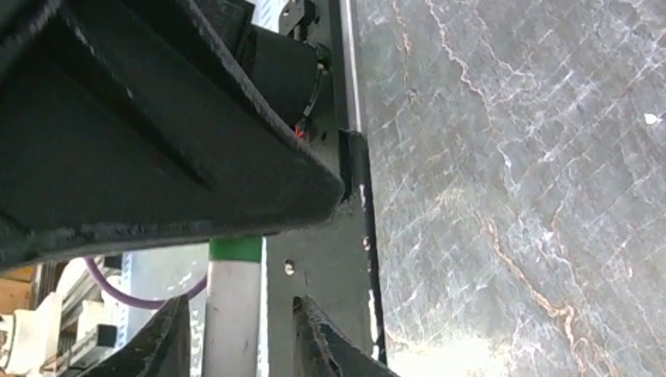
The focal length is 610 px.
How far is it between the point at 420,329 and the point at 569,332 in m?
0.084

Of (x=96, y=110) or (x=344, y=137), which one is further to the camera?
(x=344, y=137)

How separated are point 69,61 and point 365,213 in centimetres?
28.1

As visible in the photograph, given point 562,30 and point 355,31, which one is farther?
point 355,31

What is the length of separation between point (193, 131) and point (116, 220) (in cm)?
2.7

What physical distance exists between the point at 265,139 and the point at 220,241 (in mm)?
26

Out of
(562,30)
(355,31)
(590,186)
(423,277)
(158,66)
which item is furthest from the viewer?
(355,31)

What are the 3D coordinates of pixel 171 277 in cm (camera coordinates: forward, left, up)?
(62.9, 17.3, -9.5)

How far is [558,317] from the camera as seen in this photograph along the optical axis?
0.851 feet

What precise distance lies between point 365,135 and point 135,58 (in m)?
0.285

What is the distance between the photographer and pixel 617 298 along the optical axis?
0.793ft

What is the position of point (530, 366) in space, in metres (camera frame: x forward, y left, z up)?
(0.263, -0.082, -0.075)

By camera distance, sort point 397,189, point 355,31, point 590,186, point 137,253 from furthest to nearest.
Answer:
point 137,253
point 355,31
point 397,189
point 590,186

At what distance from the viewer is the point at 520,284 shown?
27.8 cm

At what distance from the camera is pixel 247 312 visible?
134mm

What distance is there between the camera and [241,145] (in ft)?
0.458

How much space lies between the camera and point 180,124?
0.130 m

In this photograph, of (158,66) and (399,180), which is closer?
(158,66)

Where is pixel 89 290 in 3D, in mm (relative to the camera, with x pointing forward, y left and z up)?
(862, 364, -152)

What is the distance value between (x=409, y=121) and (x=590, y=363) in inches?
6.82

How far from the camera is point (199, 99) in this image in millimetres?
134

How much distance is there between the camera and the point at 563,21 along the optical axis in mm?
295

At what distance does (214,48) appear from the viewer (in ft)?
0.429
